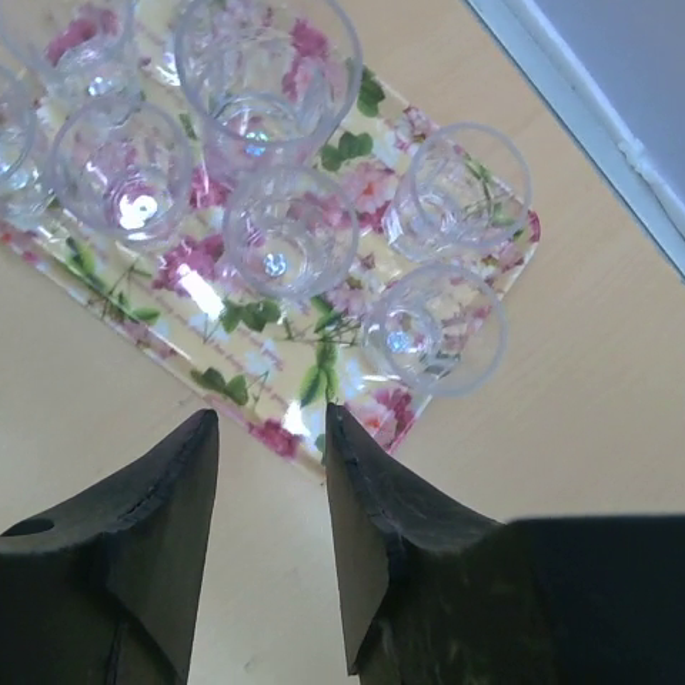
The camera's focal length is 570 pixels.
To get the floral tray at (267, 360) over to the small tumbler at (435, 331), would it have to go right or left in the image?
right
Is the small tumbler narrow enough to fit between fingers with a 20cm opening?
yes
